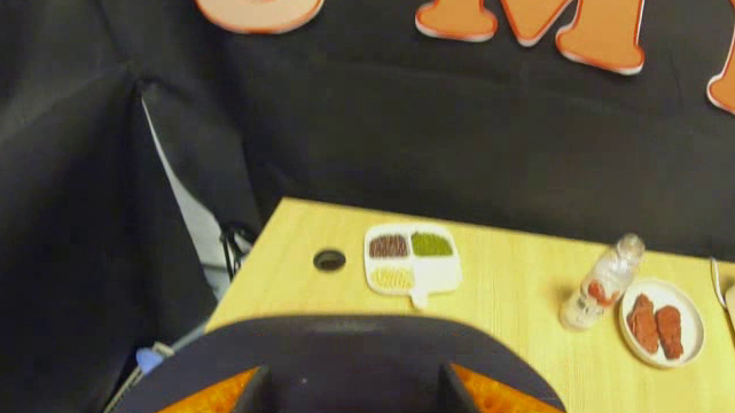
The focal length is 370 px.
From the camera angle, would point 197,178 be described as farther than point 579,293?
Yes

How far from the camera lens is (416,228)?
2.186 feet

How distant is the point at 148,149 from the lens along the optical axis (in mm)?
790

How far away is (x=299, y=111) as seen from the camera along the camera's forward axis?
632 mm

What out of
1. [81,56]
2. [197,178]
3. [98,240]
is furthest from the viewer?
[197,178]

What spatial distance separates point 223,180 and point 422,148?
571 millimetres

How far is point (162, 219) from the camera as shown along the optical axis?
2.937 ft

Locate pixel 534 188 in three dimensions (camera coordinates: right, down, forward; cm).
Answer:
(30.7, -4.0, 62.1)

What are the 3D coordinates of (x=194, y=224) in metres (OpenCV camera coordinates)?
(-0.539, 0.058, 1.052)

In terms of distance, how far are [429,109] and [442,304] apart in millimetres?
348

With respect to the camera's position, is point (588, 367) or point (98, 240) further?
point (98, 240)

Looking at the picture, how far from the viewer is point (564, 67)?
0.444 m

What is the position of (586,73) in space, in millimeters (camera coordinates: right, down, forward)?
(325, -225, 440)

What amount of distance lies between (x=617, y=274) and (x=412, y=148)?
0.398 meters

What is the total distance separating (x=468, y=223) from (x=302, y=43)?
49.0 cm

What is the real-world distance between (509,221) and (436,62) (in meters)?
0.382

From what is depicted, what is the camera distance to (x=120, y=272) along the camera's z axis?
0.735 meters

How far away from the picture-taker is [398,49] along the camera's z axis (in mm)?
493

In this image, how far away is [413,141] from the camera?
1.990 feet

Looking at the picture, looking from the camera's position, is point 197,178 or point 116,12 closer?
point 116,12

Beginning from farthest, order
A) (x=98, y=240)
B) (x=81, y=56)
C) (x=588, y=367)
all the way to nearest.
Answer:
(x=98, y=240) → (x=81, y=56) → (x=588, y=367)

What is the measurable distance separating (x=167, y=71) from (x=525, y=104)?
28.63 inches

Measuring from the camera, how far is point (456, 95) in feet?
1.720
